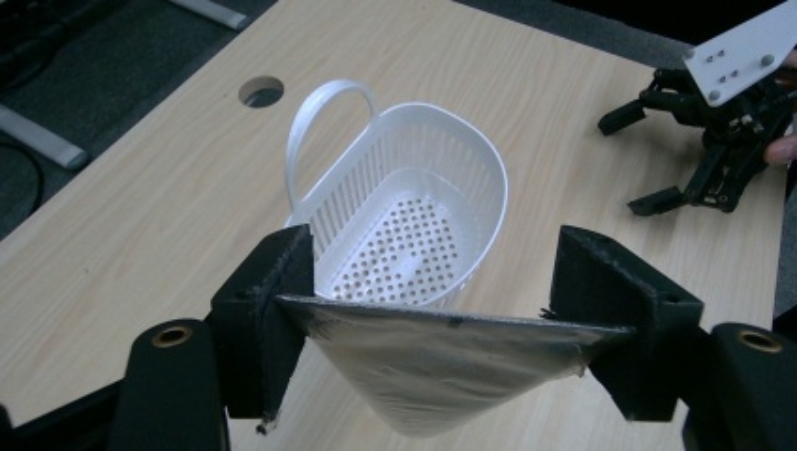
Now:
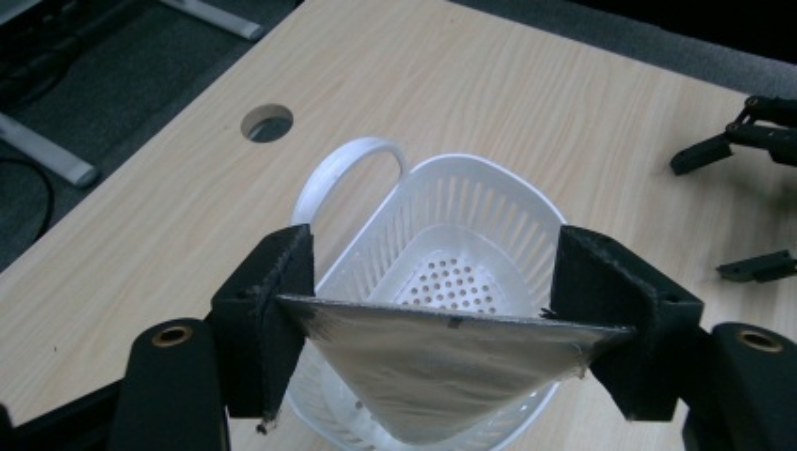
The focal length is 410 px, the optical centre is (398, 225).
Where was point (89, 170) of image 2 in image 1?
[79, 153]
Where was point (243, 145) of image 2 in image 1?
[241, 110]
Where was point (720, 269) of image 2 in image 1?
[630, 205]
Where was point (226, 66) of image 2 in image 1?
[213, 55]
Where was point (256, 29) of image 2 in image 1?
[243, 19]
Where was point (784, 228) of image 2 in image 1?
[686, 176]
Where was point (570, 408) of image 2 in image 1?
[508, 310]
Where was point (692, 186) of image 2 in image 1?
[617, 144]
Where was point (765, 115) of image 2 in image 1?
[669, 84]
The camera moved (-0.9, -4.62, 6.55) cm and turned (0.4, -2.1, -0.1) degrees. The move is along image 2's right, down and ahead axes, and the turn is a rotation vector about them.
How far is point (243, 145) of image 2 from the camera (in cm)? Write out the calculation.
Same point in image 1: (241, 110)
Lens distortion: small
Corrected for the turn = (241, 110) rotated by (-0.4, 2.1, 0.1) degrees = (258, 114)
Disparity in y = 114 - 145 = -31 px
Pixels from centre = 114 - 225 = -111 px
Depth = (focal length × move down - pixels from centre × move ahead) / disparity = (410 × (-4.62) - (-111) × 6.55) / (-31) = (-1894.2 - (-727.05)) / (-31) = -1167.15 / (-31) = 37.7 cm
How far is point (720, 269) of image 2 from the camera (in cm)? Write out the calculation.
Same point in image 1: (630, 205)
Lens distortion: small
Corrected for the turn = (630, 205) rotated by (-0.4, 2.1, 0.1) degrees = (650, 208)
Disparity in x = 650 - 720 = -70 px
Pixels from centre = 650 - 398 = 252 px
Depth = (focal length × move right - pixels from centre × move ahead) / disparity = (410 × (-0.9) - 252 × 6.55) / (-70) = (-369 - 1650.6) / (-70) = -2019.6 / (-70) = 28.9 cm
